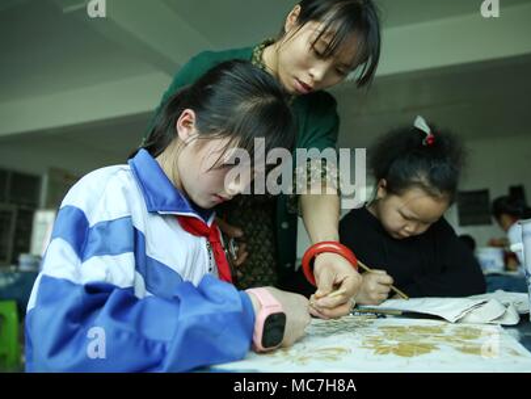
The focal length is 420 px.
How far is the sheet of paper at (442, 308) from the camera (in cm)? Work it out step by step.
Edges: (369, 305), (527, 313)
Real size ≈ 25.2 cm
Size in the image = √((527 − 369)² + (313 − 305)²) = 158 px
Distance = focal length × real size / size in the image = 420 × 25.2 / 158 = 67.0 cm
